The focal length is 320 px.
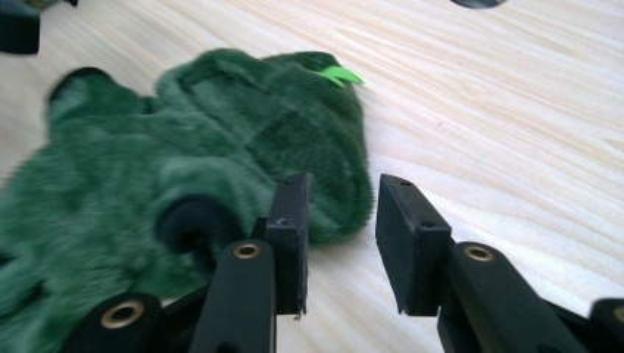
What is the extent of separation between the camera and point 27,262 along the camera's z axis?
0.133m

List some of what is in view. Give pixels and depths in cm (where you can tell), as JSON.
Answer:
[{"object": "garment", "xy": [183, 161]}, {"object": "small bright green tag", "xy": [339, 74], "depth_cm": 18.4}]

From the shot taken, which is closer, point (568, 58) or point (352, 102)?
point (352, 102)

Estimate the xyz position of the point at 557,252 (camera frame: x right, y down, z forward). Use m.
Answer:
(0.117, 0.036, 0.151)

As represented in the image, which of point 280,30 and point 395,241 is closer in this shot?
point 395,241

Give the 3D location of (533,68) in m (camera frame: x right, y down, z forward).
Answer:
(0.142, -0.069, 0.202)

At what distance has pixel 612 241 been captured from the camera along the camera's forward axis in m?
0.151

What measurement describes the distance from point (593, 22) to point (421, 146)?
0.510 feet

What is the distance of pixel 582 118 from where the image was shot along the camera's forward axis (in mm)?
182

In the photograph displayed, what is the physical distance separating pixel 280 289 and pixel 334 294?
9.1 cm

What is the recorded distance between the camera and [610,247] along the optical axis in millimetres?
150

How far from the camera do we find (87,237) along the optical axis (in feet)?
0.446

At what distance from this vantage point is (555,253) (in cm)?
15.1

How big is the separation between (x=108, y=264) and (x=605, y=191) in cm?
23.9

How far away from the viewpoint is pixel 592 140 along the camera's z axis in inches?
6.91

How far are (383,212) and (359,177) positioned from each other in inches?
1.81

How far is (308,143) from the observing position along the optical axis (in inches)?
5.76

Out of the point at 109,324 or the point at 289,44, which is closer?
the point at 109,324
